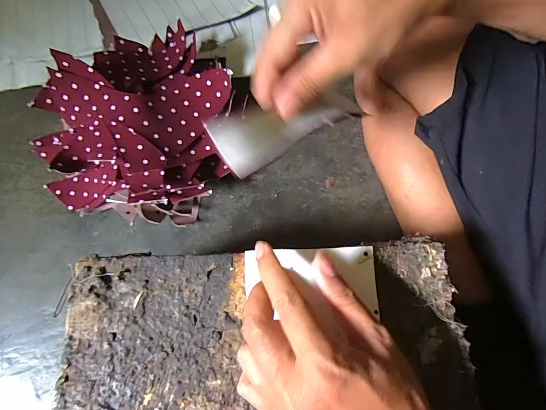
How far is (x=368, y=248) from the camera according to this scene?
26.8 cm

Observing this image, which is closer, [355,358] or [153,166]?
[355,358]

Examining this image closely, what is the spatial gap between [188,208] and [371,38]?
312 mm

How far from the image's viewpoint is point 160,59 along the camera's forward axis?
1.467ft

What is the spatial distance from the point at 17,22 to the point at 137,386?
1.974ft

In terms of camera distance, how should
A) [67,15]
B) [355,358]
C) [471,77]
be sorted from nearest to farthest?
[355,358] → [471,77] → [67,15]

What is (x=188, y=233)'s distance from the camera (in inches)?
17.86

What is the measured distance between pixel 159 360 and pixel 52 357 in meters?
0.256

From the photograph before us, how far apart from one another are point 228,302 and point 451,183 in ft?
0.828

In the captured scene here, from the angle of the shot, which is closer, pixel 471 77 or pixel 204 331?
pixel 204 331

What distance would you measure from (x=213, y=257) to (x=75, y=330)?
0.117 metres

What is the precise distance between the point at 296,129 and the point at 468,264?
0.798ft

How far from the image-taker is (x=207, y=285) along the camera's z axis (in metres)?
0.265

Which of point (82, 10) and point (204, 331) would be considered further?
point (82, 10)

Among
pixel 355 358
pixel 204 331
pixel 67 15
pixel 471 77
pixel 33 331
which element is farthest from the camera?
pixel 67 15

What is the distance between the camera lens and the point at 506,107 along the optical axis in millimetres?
323

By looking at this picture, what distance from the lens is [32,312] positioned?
0.429 metres

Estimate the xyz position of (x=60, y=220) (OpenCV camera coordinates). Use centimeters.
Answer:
(-29.2, 2.2, 46.2)

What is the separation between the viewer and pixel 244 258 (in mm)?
270

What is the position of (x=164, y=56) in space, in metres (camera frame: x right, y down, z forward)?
(-0.145, -0.199, 0.451)

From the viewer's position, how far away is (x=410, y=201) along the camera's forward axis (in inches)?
14.44

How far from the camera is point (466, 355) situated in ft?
0.806

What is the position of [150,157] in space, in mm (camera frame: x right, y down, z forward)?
(-138, -54, 378)
